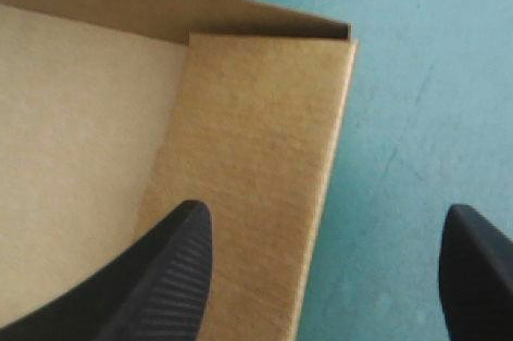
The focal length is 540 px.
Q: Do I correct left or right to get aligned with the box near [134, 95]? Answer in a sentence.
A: Relative to the end effector, the box near [134, 95] falls on the left.
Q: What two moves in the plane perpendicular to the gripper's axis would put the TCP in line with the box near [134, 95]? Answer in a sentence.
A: The in-plane displacement from the gripper axis to the box near [134, 95] amounts to 10 centimetres to the left and 3 centimetres down.
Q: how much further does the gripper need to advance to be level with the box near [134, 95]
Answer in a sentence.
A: To be level with the box near [134, 95], the gripper must still advance 17 centimetres.
